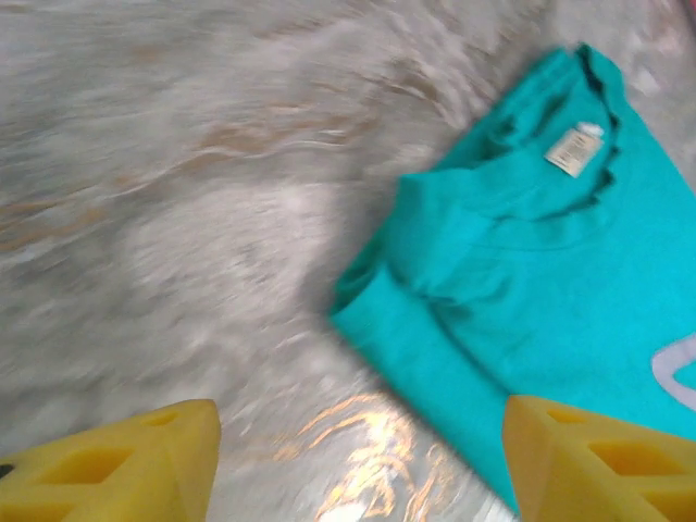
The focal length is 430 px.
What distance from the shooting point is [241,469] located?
5.81 inches

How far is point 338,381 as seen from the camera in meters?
0.169

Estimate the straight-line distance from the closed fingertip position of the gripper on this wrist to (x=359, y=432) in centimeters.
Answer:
8.4

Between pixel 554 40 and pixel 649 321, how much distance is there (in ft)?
0.598

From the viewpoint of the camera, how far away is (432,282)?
16.5 centimetres

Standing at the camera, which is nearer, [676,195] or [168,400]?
[168,400]

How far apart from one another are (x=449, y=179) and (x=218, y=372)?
116mm

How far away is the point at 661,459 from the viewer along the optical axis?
6.6 cm

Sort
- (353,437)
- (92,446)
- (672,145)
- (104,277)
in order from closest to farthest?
1. (92,446)
2. (104,277)
3. (353,437)
4. (672,145)

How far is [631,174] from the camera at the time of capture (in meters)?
0.239

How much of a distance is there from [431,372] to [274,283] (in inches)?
2.94

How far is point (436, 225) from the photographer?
164 millimetres

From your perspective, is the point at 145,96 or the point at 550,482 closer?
the point at 550,482

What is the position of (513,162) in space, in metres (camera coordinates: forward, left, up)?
(0.199, -0.075, 0.046)

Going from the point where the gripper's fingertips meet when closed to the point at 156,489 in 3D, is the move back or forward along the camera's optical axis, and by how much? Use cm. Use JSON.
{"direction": "back", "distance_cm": 2.6}

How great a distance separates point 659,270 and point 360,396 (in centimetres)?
19.1

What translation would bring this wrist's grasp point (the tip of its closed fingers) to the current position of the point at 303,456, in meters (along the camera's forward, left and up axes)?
(0.065, 0.020, -0.037)

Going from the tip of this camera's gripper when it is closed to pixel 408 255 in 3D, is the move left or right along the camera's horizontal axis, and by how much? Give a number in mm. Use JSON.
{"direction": "right", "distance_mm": 20}

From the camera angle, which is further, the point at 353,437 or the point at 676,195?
the point at 676,195

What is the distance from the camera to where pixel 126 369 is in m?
0.136

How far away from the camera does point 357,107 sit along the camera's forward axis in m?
0.192

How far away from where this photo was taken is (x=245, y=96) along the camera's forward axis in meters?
0.168

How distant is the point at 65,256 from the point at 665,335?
0.287 meters

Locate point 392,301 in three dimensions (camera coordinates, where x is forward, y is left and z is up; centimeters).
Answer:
(16.8, -1.5, -1.6)

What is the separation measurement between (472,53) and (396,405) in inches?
7.44

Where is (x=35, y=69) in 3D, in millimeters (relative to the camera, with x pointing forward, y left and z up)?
(136, 102, 62)

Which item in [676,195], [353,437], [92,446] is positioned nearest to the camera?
[92,446]
